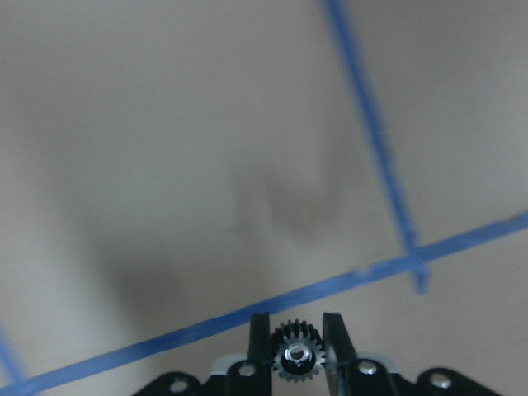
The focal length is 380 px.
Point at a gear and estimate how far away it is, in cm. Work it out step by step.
Pixel: (295, 341)
Edge pixels: (296, 320), (300, 379)
Size in the image = √((300 - 296)² + (379 - 320)²) = 59 px
Physical size ≈ 2.2 cm
Depth = focal length · physical size / size in the image = 380 · 2.2 / 59 = 14.2 cm
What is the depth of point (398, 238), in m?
0.218
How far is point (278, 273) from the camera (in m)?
0.218
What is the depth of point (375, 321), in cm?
22.6
